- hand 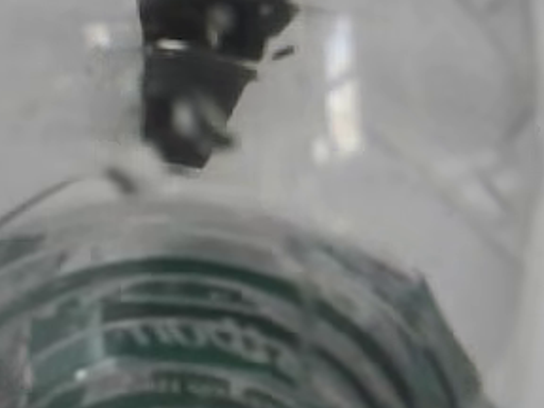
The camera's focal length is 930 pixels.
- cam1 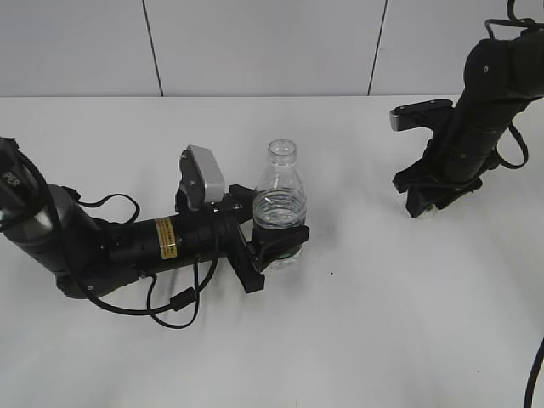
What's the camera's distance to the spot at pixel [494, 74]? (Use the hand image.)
42.6 centimeters
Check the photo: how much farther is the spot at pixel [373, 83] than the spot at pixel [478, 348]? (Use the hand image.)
14.1 centimeters
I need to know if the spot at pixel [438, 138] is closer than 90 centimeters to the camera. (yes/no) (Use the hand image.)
yes
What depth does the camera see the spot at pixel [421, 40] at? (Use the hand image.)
44.8 centimeters
